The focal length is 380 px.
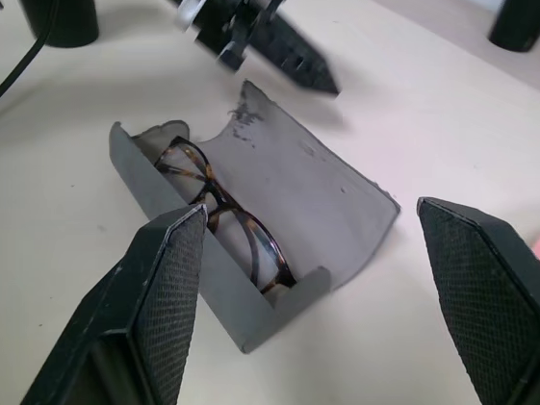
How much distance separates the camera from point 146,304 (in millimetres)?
63

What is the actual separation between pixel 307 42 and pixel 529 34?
0.395 meters

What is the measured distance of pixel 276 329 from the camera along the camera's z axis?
0.182 meters

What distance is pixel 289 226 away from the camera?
23.5 cm

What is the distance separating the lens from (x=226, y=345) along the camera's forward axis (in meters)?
0.180

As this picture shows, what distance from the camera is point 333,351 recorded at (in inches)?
7.15

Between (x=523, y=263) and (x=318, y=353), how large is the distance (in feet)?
0.433

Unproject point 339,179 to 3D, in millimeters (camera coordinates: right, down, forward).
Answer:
(40, -14, 220)

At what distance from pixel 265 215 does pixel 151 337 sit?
6.96 inches

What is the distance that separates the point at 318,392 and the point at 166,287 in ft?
0.409

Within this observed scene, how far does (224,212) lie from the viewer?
227 mm

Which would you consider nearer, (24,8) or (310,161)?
(310,161)

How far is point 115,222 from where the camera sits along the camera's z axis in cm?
22.6

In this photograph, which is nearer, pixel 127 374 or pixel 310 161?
pixel 127 374

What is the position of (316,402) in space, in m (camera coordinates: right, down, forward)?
(0.020, 0.087, 0.165)

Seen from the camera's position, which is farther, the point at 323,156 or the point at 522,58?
the point at 522,58

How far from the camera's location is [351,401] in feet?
0.540
